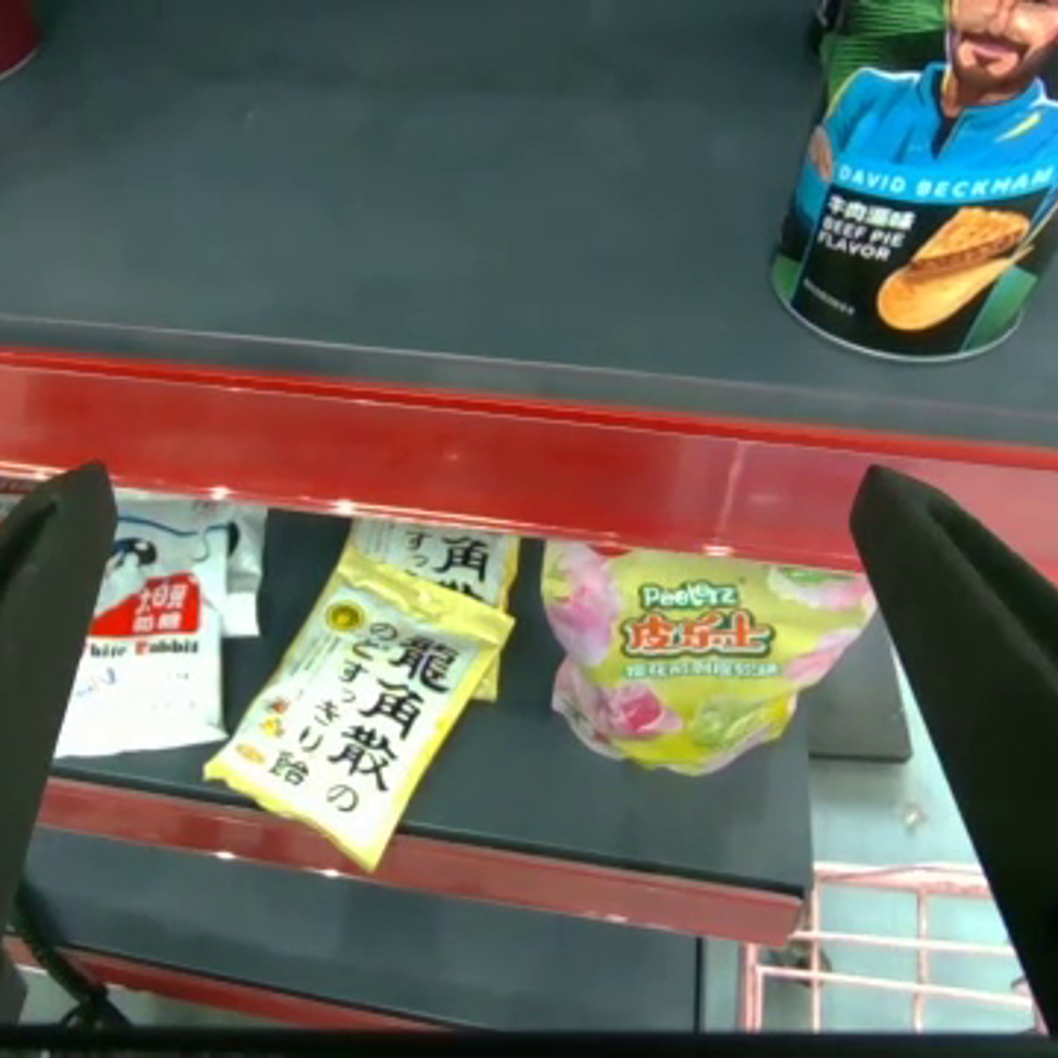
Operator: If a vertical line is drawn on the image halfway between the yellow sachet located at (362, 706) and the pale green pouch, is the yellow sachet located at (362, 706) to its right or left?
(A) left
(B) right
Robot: (A) left
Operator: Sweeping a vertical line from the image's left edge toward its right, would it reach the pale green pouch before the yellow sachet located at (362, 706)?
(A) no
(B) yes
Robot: (A) no
